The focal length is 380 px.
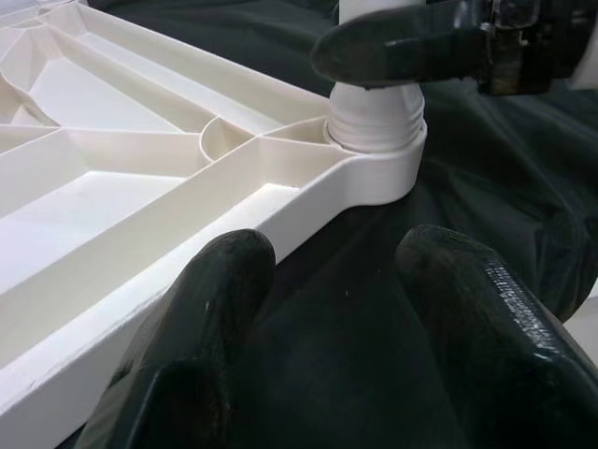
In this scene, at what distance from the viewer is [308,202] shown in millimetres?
157

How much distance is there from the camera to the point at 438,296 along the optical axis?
0.08 meters

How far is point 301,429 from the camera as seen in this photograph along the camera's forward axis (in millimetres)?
127

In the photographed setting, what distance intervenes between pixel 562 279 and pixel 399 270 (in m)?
0.11

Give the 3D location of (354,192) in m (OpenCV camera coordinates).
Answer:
(0.025, -0.014, 0.178)

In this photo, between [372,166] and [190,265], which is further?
[372,166]

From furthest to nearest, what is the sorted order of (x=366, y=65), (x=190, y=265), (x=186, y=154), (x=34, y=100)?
(x=34, y=100), (x=186, y=154), (x=366, y=65), (x=190, y=265)

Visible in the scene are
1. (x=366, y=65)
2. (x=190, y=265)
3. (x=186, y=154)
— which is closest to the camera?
(x=190, y=265)

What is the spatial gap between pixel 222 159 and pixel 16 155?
0.12 meters

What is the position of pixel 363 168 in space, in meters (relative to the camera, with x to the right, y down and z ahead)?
(0.028, -0.024, 0.171)

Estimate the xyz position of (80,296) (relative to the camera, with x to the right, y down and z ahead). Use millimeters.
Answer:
(-79, 26, 136)

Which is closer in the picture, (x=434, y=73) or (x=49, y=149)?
(x=434, y=73)

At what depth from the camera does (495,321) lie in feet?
0.20

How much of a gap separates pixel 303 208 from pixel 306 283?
0.114 ft

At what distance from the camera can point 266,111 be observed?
22.8 cm

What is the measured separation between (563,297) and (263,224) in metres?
0.13

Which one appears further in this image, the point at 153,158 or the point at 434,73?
the point at 153,158

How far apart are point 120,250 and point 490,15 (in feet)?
0.51

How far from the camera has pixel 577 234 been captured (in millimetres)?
175

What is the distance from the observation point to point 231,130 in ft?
0.67

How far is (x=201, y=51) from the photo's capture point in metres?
0.25

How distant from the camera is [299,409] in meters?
0.13
